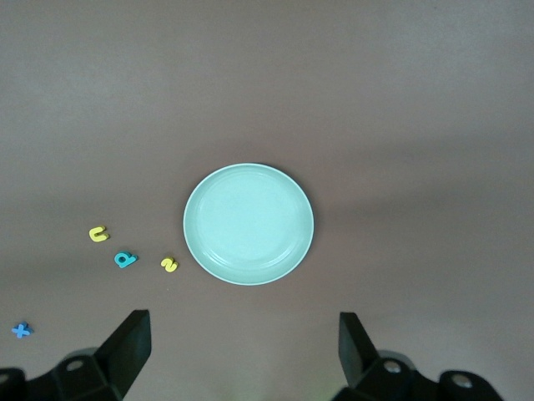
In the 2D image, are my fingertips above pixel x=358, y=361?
Yes.
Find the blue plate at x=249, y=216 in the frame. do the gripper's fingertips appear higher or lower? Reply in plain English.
The gripper's fingertips are lower in the frame.
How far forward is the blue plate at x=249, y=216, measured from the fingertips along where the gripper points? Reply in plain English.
Ignoring sideways offset, the blue plate at x=249, y=216 is ahead of the fingertips along the approach axis by 34.8 cm.
